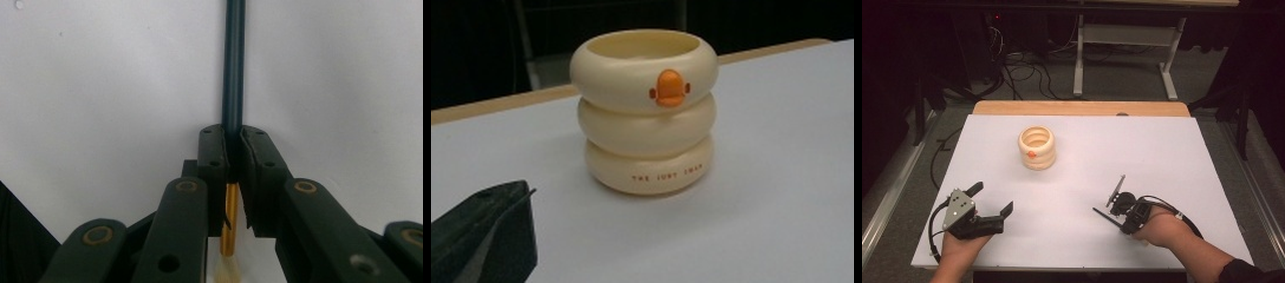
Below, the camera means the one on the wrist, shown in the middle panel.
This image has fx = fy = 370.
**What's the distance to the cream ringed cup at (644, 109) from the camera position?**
Estimated at 0.226 metres.

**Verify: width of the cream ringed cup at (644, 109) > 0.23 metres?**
no

